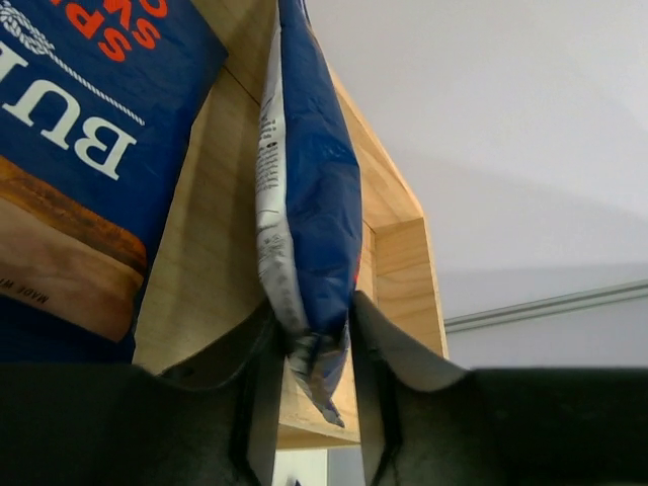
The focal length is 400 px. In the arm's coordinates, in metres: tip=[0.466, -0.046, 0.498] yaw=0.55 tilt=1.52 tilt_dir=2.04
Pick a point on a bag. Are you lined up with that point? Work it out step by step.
Bag: pixel (309, 201)
Spot straight below the gripper: (211, 329)
Offset right in the picture ≈ -0.033 m (measured parallel to the ground, though from here the point appears right of the landing spot)
Offset up in the picture ≈ 0.015 m
Picture right, in the arm's axes = (cos(yaw), sin(yaw)) = (cos(0.55), sin(0.55)) = (0.853, 0.523)
Picture up, in the arm's axes = (-sin(yaw), cos(yaw)) = (-0.523, 0.853)
Move = offset right × picture right + offset up × picture up = -0.033 × (0.853, 0.523) + 0.015 × (-0.523, 0.853) = (-0.036, -0.004) m
New position = tip + move = (0.466, -0.046) + (-0.036, -0.004) = (0.430, -0.050) m
Distance to move = √((-0.036)² + (-0.004)²) = 0.036 m
Lined up (within 0.02 m)? 0.036 ≥ 0.02, so no
